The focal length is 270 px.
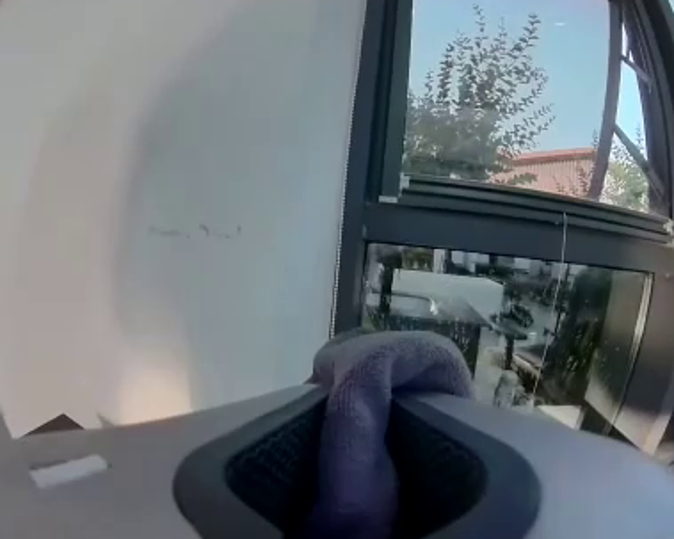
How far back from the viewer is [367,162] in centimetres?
43.3

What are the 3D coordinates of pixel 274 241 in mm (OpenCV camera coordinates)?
(-51, -23, 218)

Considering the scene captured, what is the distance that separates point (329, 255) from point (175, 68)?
306 mm

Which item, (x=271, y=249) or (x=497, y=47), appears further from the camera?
(x=497, y=47)

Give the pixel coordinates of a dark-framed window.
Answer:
[529,105]

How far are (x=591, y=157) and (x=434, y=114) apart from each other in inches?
15.45

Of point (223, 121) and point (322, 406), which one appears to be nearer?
point (322, 406)

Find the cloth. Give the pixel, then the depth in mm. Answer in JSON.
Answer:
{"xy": [365, 429], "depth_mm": 88}

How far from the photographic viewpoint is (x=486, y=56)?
1.485ft

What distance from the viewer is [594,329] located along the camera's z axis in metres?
0.53

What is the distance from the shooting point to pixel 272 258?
8.68 inches

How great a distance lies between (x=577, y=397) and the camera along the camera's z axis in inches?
23.45

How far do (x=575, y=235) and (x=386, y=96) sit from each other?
45.4 cm

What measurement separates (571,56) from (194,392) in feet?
3.26

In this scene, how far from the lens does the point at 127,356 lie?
277 millimetres

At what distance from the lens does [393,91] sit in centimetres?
43.7

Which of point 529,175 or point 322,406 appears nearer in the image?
point 322,406

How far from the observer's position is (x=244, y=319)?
9.16 inches

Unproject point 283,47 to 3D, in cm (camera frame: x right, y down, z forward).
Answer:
(-5.3, -20.0, 19.9)
